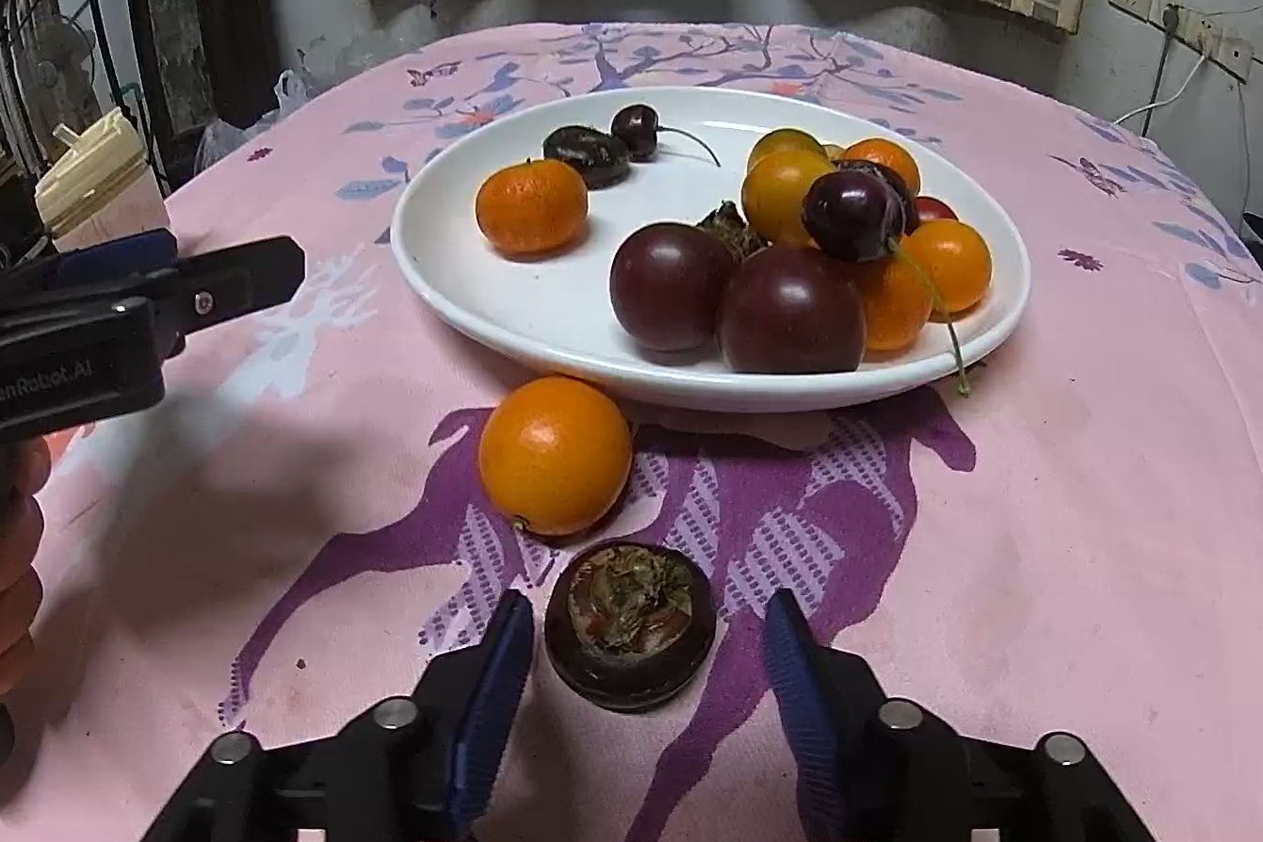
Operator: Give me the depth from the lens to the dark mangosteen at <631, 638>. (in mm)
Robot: 112 millimeters
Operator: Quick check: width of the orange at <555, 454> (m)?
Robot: 0.037 meters
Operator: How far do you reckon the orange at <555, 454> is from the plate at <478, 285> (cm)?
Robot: 10.5 centimeters
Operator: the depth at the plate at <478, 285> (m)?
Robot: 0.203 meters
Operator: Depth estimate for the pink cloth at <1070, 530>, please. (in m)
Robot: 0.139 meters
